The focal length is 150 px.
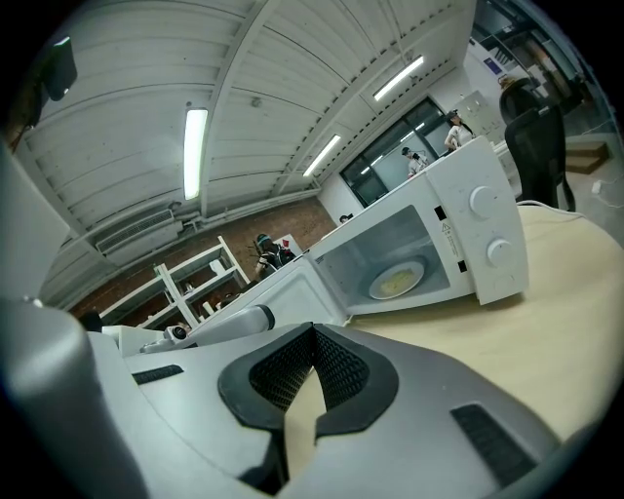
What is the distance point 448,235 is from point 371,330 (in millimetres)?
255

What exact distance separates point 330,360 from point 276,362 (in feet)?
0.117

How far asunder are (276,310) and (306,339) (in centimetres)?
23.6

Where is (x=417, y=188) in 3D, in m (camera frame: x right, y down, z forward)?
(0.147, -0.087, 0.176)

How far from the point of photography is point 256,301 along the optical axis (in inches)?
11.38

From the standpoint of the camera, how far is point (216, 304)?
167.8 cm

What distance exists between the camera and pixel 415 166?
214.4 centimetres

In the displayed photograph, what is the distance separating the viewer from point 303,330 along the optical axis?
0.307 feet

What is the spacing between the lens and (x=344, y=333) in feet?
0.284

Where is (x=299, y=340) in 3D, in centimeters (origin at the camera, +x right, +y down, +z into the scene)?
(-0.9, 5.9, 8.7)

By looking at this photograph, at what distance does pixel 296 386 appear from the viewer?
7.9cm

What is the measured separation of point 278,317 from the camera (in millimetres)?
304

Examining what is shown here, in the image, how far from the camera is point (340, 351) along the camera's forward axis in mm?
73

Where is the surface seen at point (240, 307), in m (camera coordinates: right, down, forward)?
(-0.146, 0.115, 0.264)

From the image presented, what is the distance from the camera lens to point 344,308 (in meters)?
0.381
